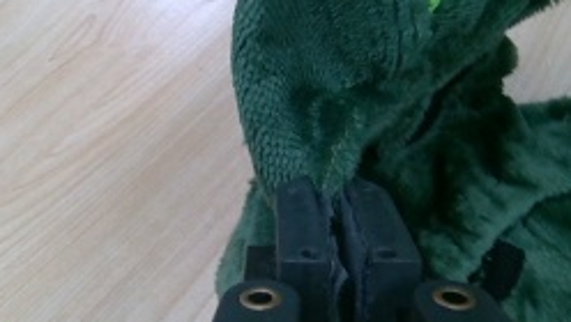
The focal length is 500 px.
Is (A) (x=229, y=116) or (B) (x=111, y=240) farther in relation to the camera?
(A) (x=229, y=116)

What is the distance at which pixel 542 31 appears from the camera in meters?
0.239

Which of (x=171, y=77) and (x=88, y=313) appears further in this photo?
(x=171, y=77)

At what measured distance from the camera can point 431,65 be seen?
0.331 feet

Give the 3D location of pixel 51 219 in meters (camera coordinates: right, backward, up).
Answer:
(-0.106, -0.223, -0.027)

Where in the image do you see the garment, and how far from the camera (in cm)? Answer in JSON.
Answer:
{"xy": [341, 63], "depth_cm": 10.1}

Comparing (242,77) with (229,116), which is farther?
(229,116)

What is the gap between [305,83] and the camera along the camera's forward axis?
0.105m

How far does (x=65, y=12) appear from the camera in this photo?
29.0cm

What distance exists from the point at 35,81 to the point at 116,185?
0.283 ft

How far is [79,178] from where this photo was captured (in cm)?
23.2

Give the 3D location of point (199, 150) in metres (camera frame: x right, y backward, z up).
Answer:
(-0.040, -0.231, 0.005)

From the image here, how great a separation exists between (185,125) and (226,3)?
3.12 inches

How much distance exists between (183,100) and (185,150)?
0.029m

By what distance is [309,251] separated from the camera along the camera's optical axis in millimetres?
80

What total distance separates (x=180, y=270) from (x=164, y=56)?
118 millimetres

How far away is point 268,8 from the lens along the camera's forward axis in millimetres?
100

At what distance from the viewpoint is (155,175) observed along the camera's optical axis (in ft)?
0.746
